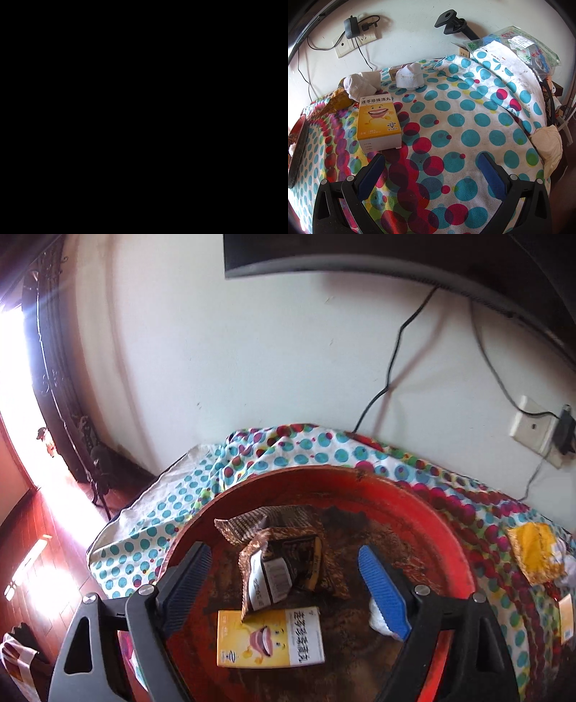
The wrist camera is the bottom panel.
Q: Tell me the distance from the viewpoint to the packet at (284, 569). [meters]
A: ~0.169 m
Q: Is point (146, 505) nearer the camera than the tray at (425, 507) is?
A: no
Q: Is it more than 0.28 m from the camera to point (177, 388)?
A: yes
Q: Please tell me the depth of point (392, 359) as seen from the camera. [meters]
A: ~0.275 m
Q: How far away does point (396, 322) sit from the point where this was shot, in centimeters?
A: ~24.6 cm
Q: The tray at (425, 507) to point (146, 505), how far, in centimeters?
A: ~59.1 cm
